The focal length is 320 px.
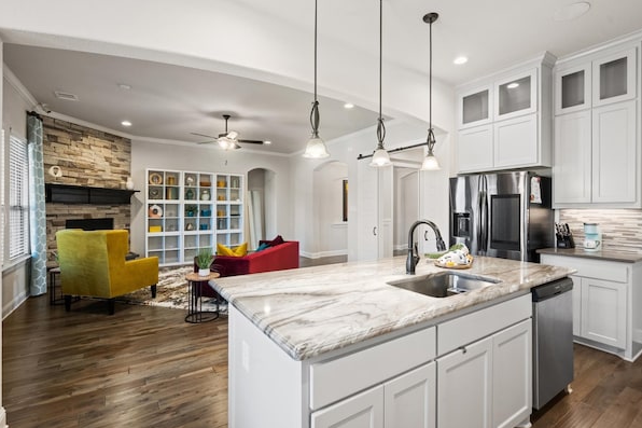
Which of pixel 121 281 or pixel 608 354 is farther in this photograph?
pixel 121 281

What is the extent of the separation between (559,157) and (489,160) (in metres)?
0.66

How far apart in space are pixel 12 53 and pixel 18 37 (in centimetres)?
217

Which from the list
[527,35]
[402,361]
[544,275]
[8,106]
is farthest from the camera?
[8,106]

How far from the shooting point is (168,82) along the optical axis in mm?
3956

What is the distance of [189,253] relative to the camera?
7.61 metres

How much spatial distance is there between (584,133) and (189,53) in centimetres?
372

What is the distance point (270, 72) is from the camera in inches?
98.6

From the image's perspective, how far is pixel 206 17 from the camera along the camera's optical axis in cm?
226

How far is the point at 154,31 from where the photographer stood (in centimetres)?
207

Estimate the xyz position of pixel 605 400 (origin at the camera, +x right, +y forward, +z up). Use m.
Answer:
(2.01, 2.25, -1.31)

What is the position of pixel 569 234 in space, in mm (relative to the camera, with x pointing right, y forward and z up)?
(2718, 3482, -224)

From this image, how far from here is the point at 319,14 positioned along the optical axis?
2.54 m

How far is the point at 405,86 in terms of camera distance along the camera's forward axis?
3468 millimetres

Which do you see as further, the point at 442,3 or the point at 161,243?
the point at 161,243

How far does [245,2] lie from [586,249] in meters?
3.94

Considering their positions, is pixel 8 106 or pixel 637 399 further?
pixel 8 106

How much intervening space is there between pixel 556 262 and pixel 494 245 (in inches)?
22.1

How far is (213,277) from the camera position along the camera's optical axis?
152 inches

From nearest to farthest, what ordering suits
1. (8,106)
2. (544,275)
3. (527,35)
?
(544,275) < (527,35) < (8,106)

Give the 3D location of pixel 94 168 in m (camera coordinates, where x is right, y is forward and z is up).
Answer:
(-4.31, 6.07, 0.86)

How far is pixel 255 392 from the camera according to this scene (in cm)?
141

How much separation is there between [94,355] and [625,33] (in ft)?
18.6
